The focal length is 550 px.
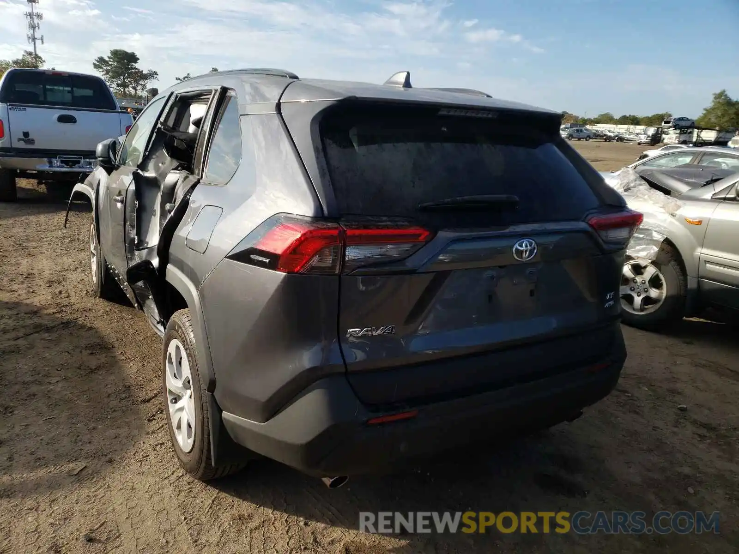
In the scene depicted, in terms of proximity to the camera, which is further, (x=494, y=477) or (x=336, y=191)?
(x=494, y=477)

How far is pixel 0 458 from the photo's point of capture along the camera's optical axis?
2771 mm

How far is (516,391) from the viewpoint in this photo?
2213 millimetres

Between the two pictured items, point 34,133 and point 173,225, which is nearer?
point 173,225

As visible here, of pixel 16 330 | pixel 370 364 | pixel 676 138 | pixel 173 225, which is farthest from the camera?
pixel 676 138

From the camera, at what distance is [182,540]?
2.32 m

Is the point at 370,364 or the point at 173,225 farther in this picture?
the point at 173,225

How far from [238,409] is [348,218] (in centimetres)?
88

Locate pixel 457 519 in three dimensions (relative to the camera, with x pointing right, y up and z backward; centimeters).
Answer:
(40, -111, -253)

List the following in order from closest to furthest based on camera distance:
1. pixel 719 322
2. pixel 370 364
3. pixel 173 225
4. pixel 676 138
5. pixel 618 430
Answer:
pixel 370 364 < pixel 173 225 < pixel 618 430 < pixel 719 322 < pixel 676 138

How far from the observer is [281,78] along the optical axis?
2.48 m

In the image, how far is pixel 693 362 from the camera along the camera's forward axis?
14.5 feet

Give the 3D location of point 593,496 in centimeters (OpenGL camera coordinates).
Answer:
(110, -108, -271)

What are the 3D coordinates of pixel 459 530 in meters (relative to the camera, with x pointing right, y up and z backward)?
(0.40, -1.13, -2.46)

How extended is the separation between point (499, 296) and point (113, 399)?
8.24ft

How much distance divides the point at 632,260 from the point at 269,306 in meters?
4.16

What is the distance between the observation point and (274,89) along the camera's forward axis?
2354mm

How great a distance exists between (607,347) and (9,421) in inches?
126

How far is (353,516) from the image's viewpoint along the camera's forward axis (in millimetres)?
2516

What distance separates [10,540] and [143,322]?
253 centimetres

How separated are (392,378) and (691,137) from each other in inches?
2040

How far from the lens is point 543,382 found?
90.1 inches

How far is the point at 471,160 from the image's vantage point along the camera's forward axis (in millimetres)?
2260
